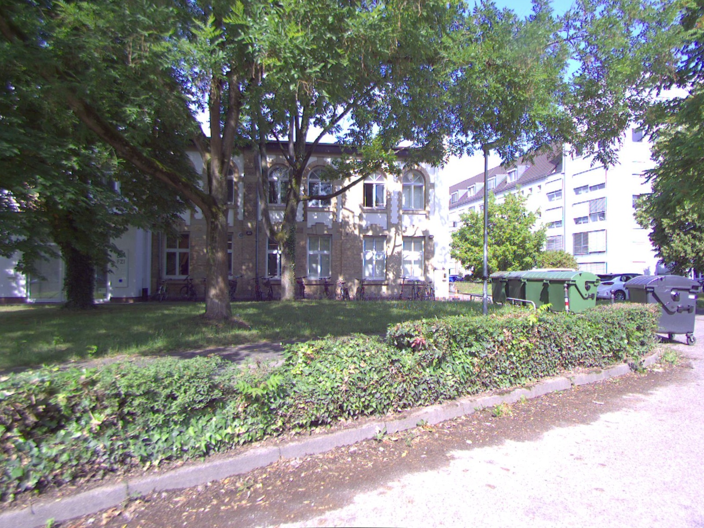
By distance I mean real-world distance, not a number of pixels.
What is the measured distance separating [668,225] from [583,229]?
1966cm

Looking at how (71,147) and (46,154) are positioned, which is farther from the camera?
(71,147)

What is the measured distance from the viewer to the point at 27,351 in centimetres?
648

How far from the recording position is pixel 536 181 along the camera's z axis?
53.1 m

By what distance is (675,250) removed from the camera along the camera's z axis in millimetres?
26567

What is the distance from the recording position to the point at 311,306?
1354cm

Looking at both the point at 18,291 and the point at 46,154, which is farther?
the point at 18,291

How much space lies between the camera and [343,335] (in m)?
8.13

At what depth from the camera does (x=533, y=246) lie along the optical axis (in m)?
36.2

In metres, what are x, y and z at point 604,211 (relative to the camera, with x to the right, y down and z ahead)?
(25.12, -4.99, 42.89)

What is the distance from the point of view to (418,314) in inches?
435

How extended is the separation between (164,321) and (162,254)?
1333cm

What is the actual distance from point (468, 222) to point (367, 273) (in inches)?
798

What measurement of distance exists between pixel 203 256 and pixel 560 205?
4155 cm

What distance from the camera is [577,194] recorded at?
46.5 meters

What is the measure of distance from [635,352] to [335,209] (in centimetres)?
1745

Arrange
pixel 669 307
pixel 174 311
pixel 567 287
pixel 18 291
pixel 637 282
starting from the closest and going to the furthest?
pixel 669 307, pixel 637 282, pixel 174 311, pixel 567 287, pixel 18 291

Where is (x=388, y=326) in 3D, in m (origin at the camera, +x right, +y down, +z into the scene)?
(0.79, 1.31, 9.39)

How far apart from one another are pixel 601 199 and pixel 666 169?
31201 mm

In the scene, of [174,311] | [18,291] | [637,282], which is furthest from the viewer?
[18,291]

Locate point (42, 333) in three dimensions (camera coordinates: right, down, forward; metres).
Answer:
(-5.85, 1.26, 8.22)

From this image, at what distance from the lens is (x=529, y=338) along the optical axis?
5.21 m

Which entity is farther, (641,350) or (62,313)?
(62,313)
